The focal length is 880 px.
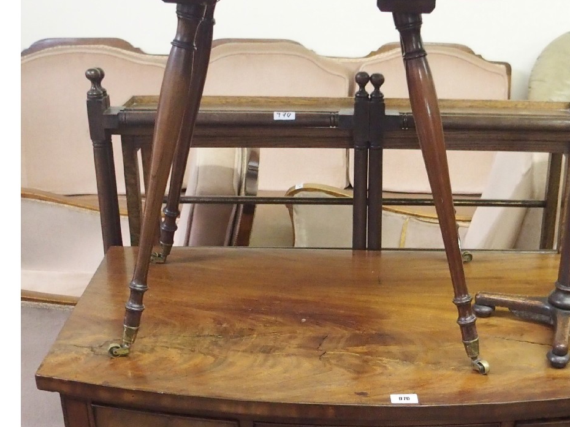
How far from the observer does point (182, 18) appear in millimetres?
1282

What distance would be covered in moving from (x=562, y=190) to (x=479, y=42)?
1.58 m

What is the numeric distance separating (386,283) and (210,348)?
39 cm

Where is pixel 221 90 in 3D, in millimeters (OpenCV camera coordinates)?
(-223, -438, 3222)

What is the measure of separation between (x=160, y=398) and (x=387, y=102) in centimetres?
87

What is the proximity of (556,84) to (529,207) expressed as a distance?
1.24m

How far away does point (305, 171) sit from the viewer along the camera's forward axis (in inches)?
128

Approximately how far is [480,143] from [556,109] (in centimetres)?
18

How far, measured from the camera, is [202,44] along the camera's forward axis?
4.77ft

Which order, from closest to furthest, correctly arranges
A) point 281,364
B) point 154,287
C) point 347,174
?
point 281,364 < point 154,287 < point 347,174

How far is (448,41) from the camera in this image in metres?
3.32

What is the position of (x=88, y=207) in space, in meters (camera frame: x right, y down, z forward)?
(-0.58, -0.01, 2.70)

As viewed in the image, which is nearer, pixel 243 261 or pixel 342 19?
pixel 243 261

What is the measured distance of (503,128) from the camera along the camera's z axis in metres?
1.77

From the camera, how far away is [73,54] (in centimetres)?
330

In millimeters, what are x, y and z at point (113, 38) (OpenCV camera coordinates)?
(-614, -630, 3324)

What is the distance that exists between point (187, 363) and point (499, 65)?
2.22 metres

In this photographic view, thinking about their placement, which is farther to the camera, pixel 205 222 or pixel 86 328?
pixel 205 222

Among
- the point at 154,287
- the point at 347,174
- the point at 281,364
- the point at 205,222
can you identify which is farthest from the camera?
the point at 347,174

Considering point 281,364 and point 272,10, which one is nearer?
point 281,364

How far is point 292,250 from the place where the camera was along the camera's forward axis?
1.80m

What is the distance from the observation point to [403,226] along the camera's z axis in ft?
7.73

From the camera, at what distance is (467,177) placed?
10.4ft
